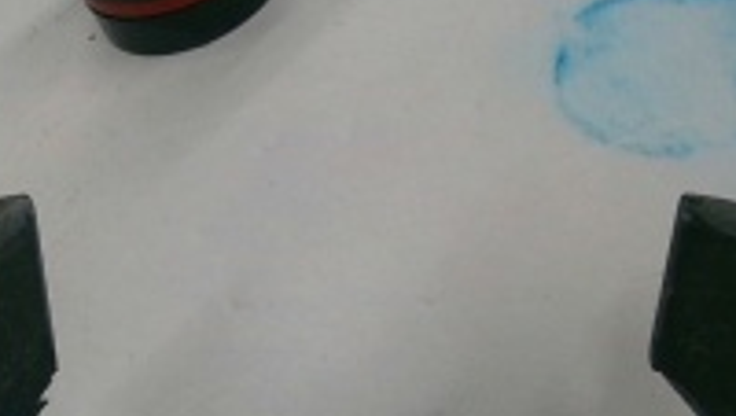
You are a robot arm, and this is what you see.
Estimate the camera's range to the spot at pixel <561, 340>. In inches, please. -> 5.0 inches.
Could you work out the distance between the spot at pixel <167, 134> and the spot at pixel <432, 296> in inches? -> 3.1 inches.
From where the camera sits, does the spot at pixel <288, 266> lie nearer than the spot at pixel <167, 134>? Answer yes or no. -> Yes.
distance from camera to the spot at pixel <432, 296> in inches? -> 5.4 inches.
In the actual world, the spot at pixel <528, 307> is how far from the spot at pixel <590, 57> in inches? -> 2.3 inches.
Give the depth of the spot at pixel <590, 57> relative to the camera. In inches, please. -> 6.5 inches.
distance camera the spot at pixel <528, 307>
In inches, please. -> 5.2 inches.
